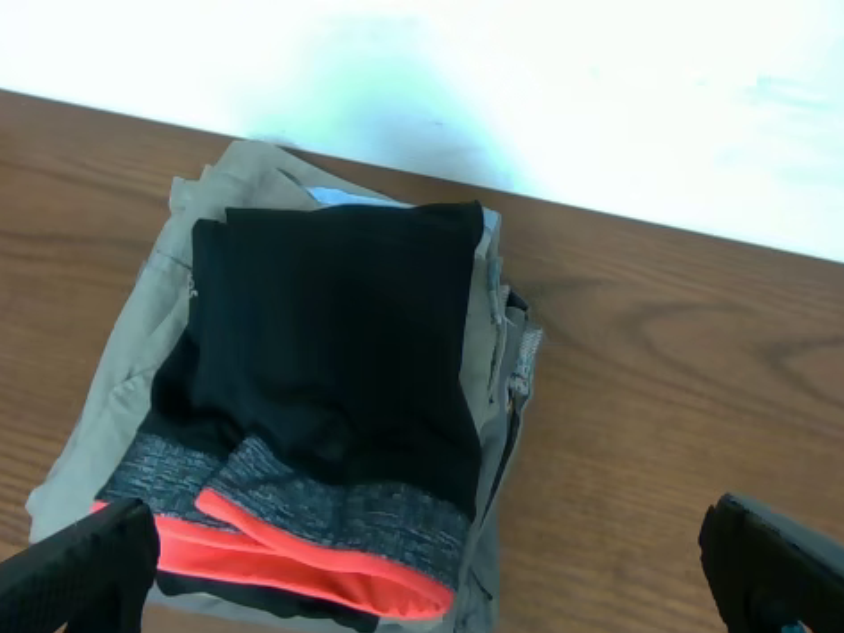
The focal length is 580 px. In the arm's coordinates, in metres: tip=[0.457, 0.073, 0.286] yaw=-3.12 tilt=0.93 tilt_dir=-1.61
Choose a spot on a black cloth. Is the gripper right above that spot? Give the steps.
Black cloth: at (288, 605)
Where the gripper would land: (393, 583)
Offset right in the image ~ -0.053 m
Offset up in the image ~ -0.009 m
Image right, in the arm's axes = (cos(yaw), sin(yaw)) = (cos(-3.12), sin(-3.12)) = (-1.000, -0.022)
Image up, in the arm's axes = (-sin(yaw), cos(yaw)) = (0.022, -1.000)
Move = offset right * image right + offset up * image up = -0.053 * (-1.000, -0.022) + (-0.009) * (0.022, -1.000) = (0.053, 0.010) m
Goal = tip + move = (0.457, 0.073) + (0.053, 0.010) = (0.510, 0.083) m
Length of the move = sqrt(0.053**2 + 0.010**2) = 0.054 m
Lined up (within 0.02 m)? 0.054 >= 0.02, so no
